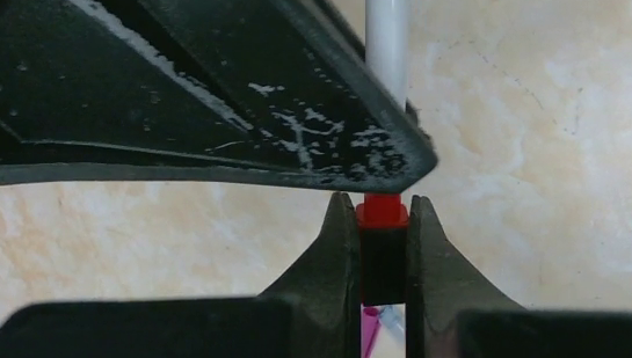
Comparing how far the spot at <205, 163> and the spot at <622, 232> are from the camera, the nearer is the spot at <205, 163>.
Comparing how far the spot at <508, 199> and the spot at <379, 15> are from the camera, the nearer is the spot at <379, 15>.
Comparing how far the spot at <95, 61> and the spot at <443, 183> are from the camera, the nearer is the spot at <95, 61>.
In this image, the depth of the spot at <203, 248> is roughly 37.8 cm.
